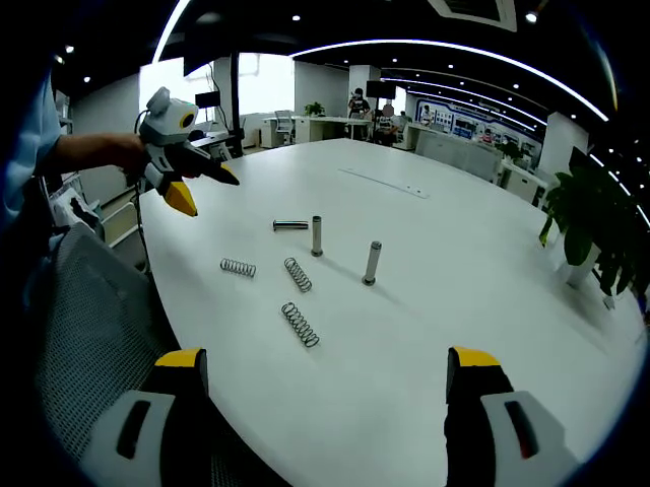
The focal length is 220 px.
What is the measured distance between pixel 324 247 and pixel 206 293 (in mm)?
179

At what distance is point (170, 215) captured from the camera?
15.52 inches

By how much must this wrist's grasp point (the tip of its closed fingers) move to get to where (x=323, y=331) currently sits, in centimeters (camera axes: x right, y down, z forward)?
(-0.9, 2.0, 8.1)

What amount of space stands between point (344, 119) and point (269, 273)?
12.775 feet

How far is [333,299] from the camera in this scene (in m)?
0.240

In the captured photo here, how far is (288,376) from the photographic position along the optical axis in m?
0.165

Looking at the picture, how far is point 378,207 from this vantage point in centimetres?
43.4

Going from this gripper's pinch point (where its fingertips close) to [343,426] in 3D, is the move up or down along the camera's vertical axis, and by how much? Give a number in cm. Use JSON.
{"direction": "down", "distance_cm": 8.0}

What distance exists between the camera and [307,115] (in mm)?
3698

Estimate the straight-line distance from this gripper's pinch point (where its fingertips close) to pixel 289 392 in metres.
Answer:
0.075

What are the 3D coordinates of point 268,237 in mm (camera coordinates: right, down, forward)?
(-95, -21, 331)

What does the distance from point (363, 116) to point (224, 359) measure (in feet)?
14.779

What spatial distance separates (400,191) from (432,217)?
0.458ft

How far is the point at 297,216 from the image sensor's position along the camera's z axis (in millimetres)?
389

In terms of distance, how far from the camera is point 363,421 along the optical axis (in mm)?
133

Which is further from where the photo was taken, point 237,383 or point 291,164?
point 291,164

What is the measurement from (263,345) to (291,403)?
2.56 inches

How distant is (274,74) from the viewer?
350.6 centimetres

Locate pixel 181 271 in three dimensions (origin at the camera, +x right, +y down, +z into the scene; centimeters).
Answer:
(-21.6, 3.0, 26.0)

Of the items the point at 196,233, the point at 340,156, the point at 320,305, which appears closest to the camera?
the point at 320,305

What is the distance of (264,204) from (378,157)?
0.601m

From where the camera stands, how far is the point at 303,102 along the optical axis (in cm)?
432.0

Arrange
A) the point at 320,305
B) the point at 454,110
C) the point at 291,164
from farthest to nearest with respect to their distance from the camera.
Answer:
the point at 454,110 → the point at 291,164 → the point at 320,305

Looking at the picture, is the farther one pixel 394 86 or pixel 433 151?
pixel 394 86

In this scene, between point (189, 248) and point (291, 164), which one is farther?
point (291, 164)

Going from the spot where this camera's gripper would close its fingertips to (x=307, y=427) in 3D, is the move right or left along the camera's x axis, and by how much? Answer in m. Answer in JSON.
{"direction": "left", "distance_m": 0.021}

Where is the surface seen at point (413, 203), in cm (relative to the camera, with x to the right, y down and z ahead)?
(19.9, -11.2, 46.5)
